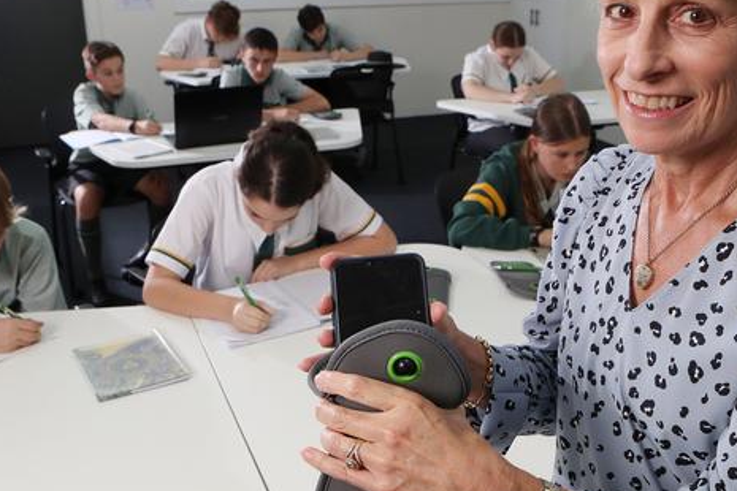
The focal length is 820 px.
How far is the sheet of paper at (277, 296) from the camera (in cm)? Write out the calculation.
Endpoints: (198, 326), (327, 293)
Physical span ≈ 34.1 cm
Span in the image = √((327 - 198)² + (326 - 293)²) = 133 px
Depth = focal length × physical span / span in the image = 820 × 34.1 / 133 = 210.2 cm
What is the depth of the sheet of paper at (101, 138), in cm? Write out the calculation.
Endpoints: (66, 145), (131, 133)
Physical span ≈ 31.8 cm
Span in the image = √((131 - 66)² + (145 - 133)²) = 66 px
Depth = focal length × physical span / span in the image = 820 × 31.8 / 66 = 395.1 cm
